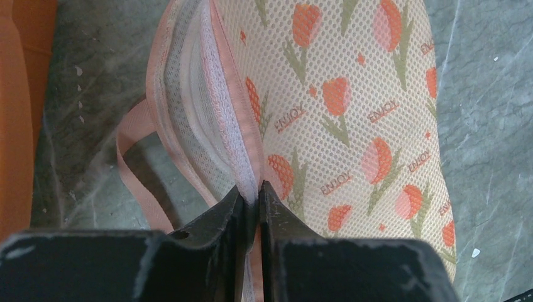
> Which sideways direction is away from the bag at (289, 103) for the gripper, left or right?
Left
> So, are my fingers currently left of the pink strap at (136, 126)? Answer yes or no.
No
